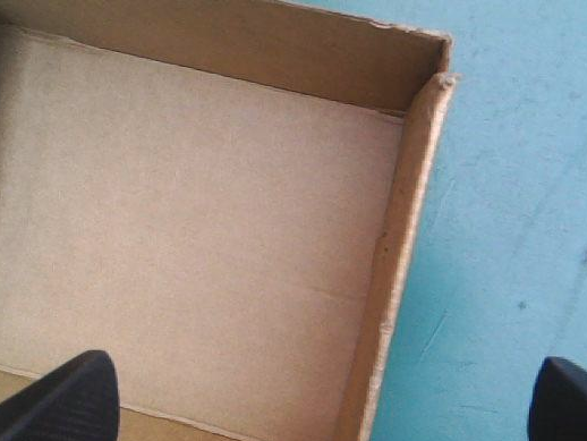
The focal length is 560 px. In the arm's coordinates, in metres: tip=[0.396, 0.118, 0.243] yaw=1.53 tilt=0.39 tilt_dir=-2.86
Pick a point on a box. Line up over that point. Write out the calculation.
Box: pixel (196, 175)
Going straight down, the gripper lands at: (361, 315)
Gap right in the picture ≈ -0.085 m
Gap up in the picture ≈ 0.069 m
Picture right, in the arm's axes = (cos(yaw), sin(yaw)) = (cos(1.53), sin(1.53)) = (0.041, 0.999)
Picture up, in the arm's axes = (-sin(yaw), cos(yaw)) = (-0.999, 0.041)
Move = gap right × picture right + gap up × picture up = -0.085 × (0.041, 0.999) + 0.069 × (-0.999, 0.041) = (-0.072, -0.082) m
Target = tip + move = (0.396, 0.118) + (-0.072, -0.082) = (0.324, 0.036) m
Length of the move = √((-0.072)² + (-0.082)²) = 0.109 m
Already lined up (within 0.02 m)? 0.109 ≥ 0.02, so no
